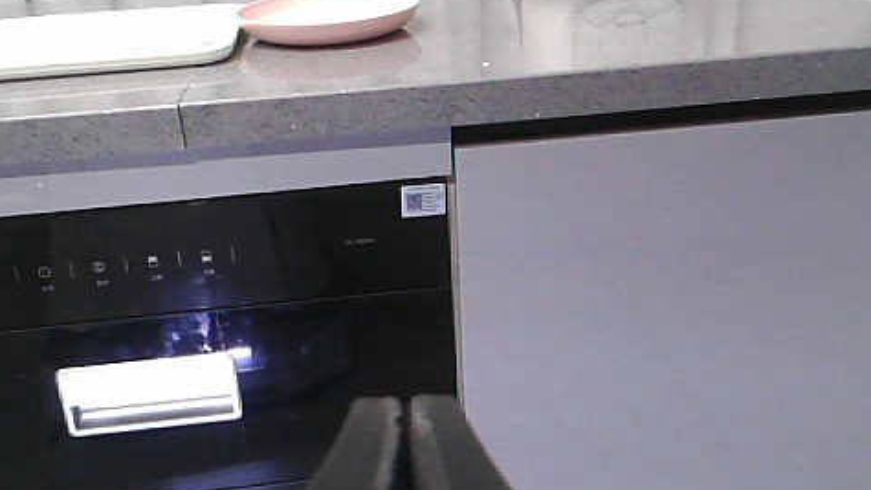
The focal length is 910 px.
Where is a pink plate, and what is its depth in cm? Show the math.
Position in the image: (299, 22)
Endpoints: (239, 17), (411, 17)
Size in the image = 411 − 239 = 172 px
Physical size ≈ 18.9 cm
Depth = focal length × physical size / size in the image = 910 × 18.9 / 172 = 100.0 cm
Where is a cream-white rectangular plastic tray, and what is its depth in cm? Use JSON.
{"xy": [26, 46], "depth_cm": 99.6}
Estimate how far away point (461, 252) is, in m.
0.87
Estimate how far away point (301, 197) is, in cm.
83.4
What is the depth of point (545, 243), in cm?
87.3
